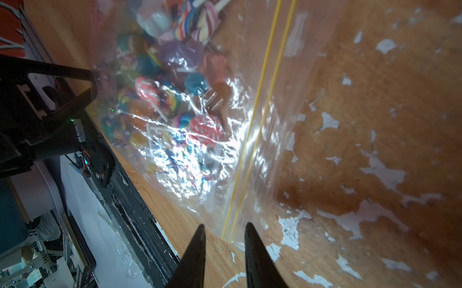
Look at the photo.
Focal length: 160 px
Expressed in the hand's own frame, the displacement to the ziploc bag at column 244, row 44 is 1.0 centimetres right, 9.3 centimetres up and 4.9 centimetres forward.
